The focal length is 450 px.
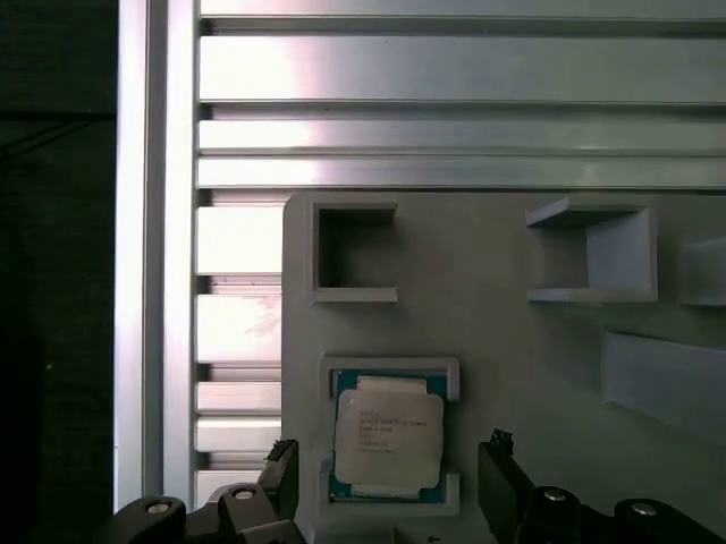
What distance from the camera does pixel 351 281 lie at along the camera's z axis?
0.197 meters

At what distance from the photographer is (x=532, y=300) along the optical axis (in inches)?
7.67

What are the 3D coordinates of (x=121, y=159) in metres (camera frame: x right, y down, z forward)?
(-0.110, -0.054, 0.204)

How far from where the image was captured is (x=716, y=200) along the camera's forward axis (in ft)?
0.657

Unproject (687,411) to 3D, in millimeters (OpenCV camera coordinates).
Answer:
(110, 45, 149)

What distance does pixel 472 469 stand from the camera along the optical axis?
195mm

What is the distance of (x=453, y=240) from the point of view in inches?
7.80

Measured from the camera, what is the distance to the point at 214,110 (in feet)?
0.685

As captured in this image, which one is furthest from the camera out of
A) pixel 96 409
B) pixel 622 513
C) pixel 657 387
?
pixel 96 409

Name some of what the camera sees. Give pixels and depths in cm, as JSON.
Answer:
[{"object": "cpu", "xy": [387, 436], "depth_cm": 18.0}]

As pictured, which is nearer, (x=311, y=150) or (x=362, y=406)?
(x=362, y=406)

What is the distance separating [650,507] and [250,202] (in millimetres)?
181

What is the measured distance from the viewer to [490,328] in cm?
19.7

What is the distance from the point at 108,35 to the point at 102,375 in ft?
2.631

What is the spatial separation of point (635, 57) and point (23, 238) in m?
1.250

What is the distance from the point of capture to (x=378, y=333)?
0.645ft

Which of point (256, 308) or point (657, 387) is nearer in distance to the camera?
point (657, 387)

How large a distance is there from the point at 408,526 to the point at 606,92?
21.6 cm
